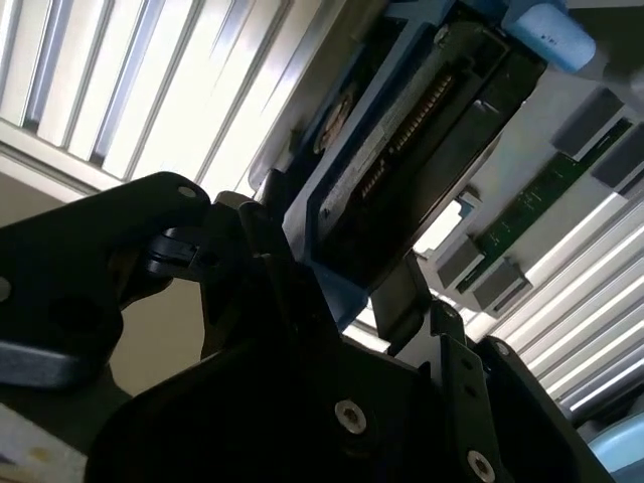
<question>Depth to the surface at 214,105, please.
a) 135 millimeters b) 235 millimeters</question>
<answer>b) 235 millimeters</answer>
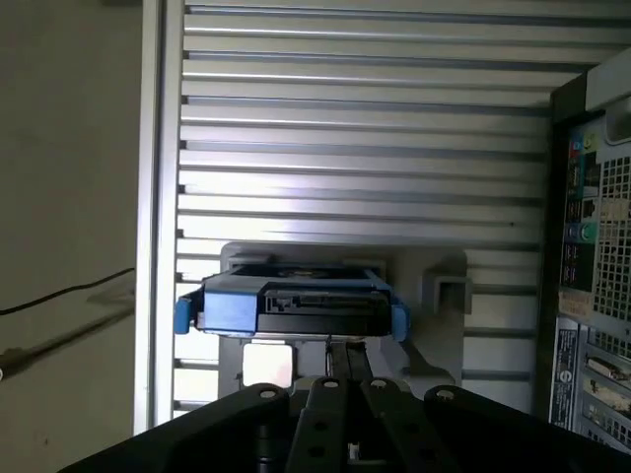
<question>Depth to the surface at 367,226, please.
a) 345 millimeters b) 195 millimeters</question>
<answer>a) 345 millimeters</answer>
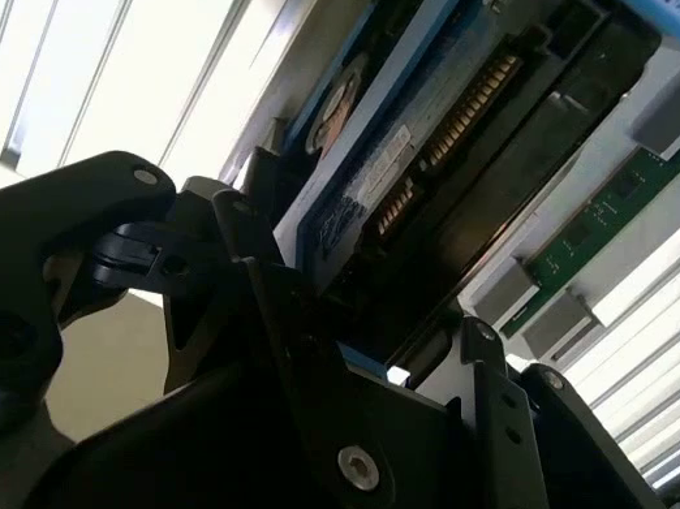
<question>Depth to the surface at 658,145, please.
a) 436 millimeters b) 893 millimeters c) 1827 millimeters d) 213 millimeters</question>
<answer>d) 213 millimeters</answer>
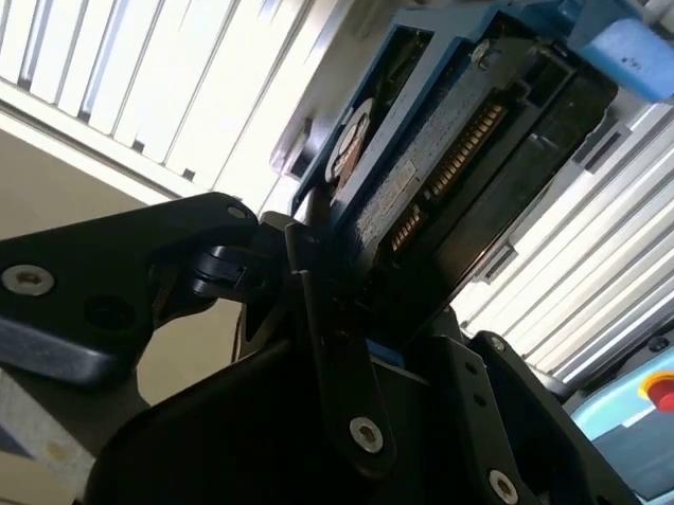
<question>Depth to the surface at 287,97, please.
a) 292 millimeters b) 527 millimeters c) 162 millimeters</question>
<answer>a) 292 millimeters</answer>
